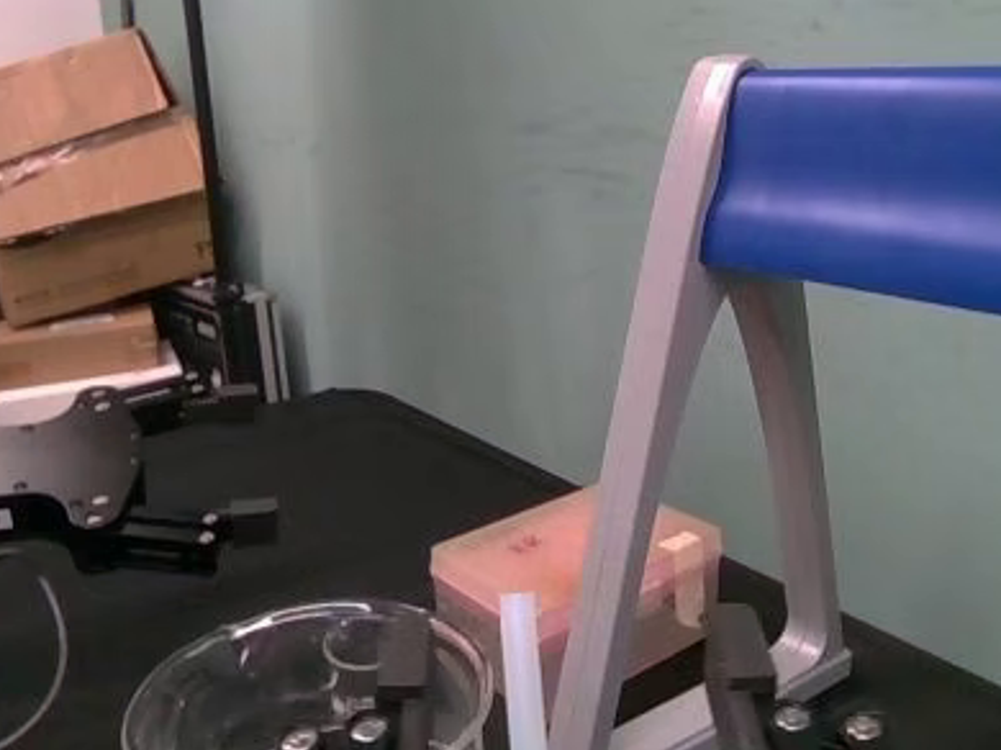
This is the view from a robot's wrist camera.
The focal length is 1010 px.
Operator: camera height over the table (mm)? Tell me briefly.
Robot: The camera is at 275 mm.
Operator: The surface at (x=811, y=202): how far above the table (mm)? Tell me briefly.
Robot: Its height is 227 mm.
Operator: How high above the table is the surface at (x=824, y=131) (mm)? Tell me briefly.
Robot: Its height is 249 mm.
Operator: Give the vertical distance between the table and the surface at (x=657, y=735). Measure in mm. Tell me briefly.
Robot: It's 17 mm up.
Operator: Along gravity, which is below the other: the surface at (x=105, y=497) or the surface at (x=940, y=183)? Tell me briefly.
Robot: It's the surface at (x=105, y=497).
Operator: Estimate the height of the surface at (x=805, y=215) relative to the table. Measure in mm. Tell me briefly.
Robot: Its height is 223 mm.
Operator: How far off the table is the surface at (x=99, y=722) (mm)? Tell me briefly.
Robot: Its height is 0 mm.
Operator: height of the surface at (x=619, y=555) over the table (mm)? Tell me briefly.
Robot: Its height is 104 mm.
